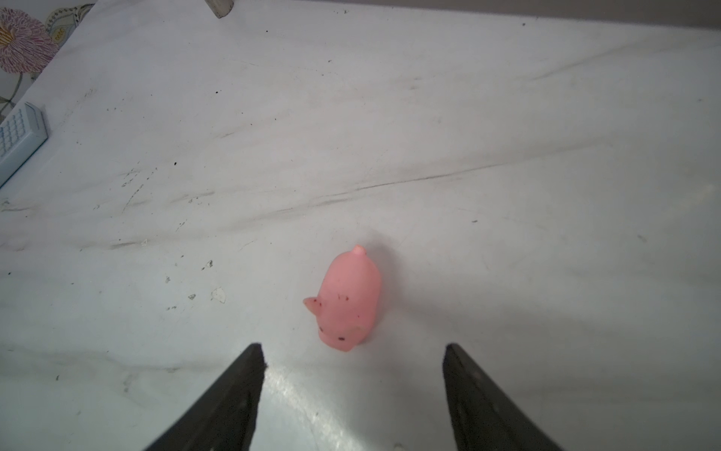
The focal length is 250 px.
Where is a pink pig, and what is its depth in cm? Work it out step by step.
Position in the image: (344, 306)
Edge pixels: (323, 280), (375, 318)
Size in pixels = sqrt((375 - 323)^2 + (318 - 280)^2) = 64 px
True size: about 3.1 cm
Distance = focal length * true size / size in pixels = 250 * 3.1 / 64 = 12.1 cm
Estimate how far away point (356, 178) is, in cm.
16.9
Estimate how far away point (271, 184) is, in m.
0.189
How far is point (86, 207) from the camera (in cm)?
24.9
